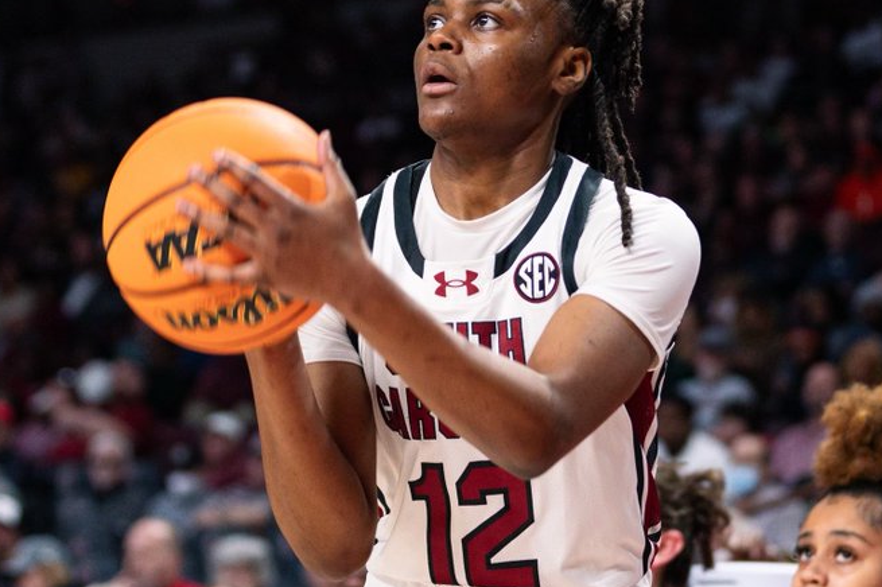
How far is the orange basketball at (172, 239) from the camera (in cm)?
227.5
